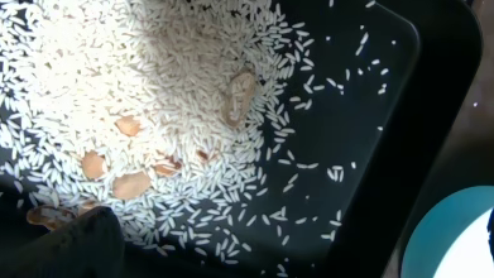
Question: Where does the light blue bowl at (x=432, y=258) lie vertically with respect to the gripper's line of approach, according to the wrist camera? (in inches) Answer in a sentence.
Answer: In the gripper's frame, the light blue bowl sits relative to its pointing line, up or down, at 4.3 inches down.

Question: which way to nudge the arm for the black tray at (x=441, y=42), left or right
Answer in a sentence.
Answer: Horizontally, the black tray is offset from the gripper to the right.

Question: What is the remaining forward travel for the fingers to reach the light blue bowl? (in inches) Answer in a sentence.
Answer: Projected onto the approach axis, the distance from the fingertips to the light blue bowl comes to 3.3 inches.

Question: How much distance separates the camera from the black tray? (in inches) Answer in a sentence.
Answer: The camera sees the black tray at a depth of 8.7 inches.

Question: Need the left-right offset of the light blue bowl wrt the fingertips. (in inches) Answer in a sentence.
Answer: I need to move sideways to line up with the light blue bowl, and the move is 2.8 inches to the right.

